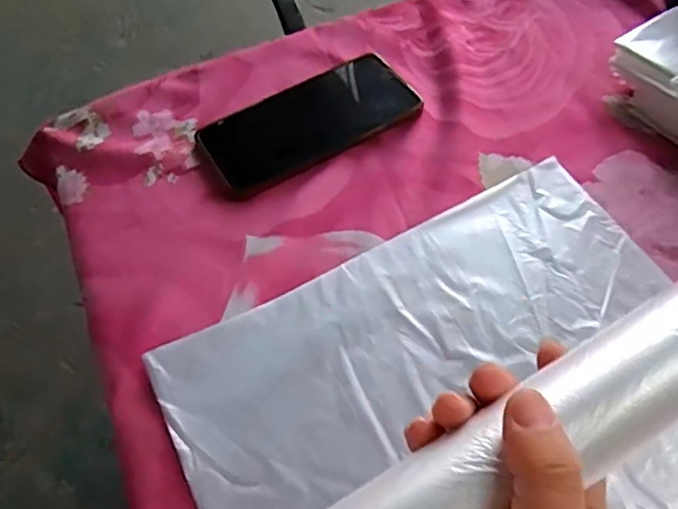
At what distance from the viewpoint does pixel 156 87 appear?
1.549 ft

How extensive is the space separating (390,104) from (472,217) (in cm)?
11.4

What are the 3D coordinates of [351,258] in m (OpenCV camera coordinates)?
(0.008, 0.003, 0.386)

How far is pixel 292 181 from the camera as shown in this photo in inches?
16.53

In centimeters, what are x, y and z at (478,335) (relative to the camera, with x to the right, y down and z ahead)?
(8.4, 4.9, 35.3)

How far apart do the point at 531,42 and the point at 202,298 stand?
333 millimetres

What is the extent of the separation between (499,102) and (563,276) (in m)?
0.15

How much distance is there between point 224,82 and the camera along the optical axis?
0.48 metres

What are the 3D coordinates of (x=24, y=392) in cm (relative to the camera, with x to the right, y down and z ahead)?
(-50.8, 22.2, 95.1)

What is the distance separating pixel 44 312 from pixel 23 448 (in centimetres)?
21.6

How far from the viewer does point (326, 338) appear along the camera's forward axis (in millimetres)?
355

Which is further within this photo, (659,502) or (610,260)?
(610,260)

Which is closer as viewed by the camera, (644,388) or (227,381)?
(644,388)

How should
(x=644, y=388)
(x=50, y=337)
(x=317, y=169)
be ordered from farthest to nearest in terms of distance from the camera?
(x=50, y=337), (x=317, y=169), (x=644, y=388)

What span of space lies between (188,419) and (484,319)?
0.18 meters

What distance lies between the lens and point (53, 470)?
88.9 centimetres

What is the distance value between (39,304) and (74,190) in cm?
64.1

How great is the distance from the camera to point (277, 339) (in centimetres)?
35.6

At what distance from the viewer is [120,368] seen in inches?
14.15

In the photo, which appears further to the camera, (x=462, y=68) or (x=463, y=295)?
(x=462, y=68)

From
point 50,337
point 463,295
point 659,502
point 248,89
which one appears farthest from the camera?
point 50,337

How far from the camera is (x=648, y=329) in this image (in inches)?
8.63

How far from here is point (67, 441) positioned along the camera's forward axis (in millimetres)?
908
